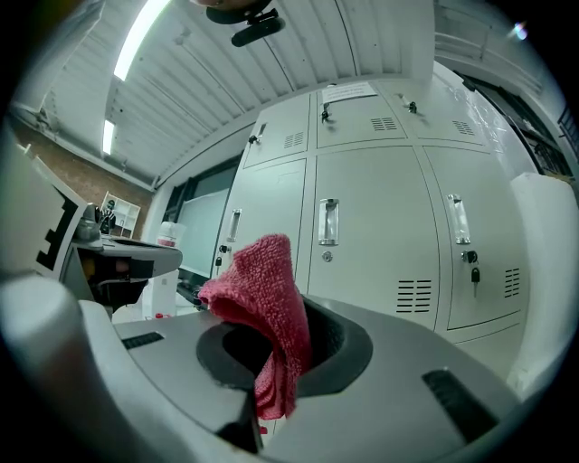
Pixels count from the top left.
camera distance the surface at column 185, row 189 minus the surface at column 184, row 250 ... 50 centimeters
measured distance the surface at column 222, row 166 to the surface at column 190, row 272 ... 181 centimeters
line length the surface at column 325, row 279 to the surface at column 185, row 189 ... 323 centimeters
the surface at column 190, row 272 depth value ... 180 centimeters
nearest pick (the surface at column 325, row 279, the surface at column 222, row 166) ... the surface at column 325, row 279
depth reading for the surface at column 369, row 231 ... 25 centimeters
the surface at column 361, row 164 distance from lens ... 29 centimeters
